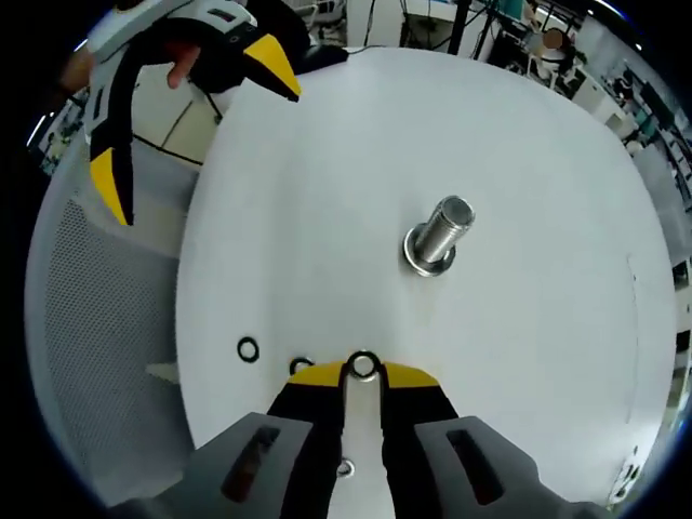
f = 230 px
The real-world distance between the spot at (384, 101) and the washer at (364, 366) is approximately 26.4 cm.
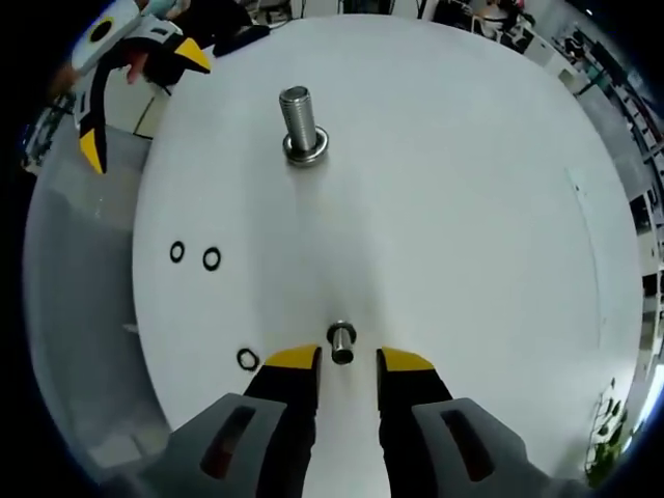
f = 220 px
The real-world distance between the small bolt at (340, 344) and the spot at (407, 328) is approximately 5.2 cm.
